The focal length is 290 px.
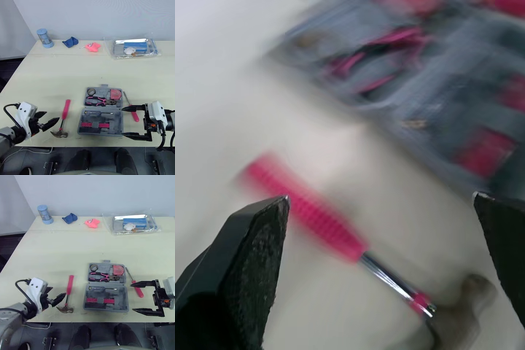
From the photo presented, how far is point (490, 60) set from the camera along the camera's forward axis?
0.256 metres

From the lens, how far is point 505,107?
0.746 ft

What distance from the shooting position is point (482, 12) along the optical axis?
28.7 centimetres

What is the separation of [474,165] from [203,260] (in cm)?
18.4

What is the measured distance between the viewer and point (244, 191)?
0.198 m

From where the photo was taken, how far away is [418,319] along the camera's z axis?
168 mm

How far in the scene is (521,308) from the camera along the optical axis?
74 mm

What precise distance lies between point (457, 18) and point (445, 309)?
264mm

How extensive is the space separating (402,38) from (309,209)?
0.178m

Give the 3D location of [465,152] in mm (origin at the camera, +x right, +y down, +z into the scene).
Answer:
(83, -16, 205)

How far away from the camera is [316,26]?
26.3cm

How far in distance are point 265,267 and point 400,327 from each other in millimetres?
121

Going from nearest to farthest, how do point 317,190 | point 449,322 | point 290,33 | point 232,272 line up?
point 232,272 < point 449,322 < point 317,190 < point 290,33

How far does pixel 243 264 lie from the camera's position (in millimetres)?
62

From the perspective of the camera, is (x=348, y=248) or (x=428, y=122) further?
(x=428, y=122)

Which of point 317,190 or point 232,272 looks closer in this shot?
point 232,272

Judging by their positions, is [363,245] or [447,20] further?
[447,20]

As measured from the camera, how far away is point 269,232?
81mm

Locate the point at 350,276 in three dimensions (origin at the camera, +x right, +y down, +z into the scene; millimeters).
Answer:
(0, 62, 176)

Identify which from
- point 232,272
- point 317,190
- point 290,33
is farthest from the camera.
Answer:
point 290,33

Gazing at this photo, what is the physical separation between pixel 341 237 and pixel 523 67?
22.5cm

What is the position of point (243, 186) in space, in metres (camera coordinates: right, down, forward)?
(-0.074, 0.008, 0.200)

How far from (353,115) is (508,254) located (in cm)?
17.4
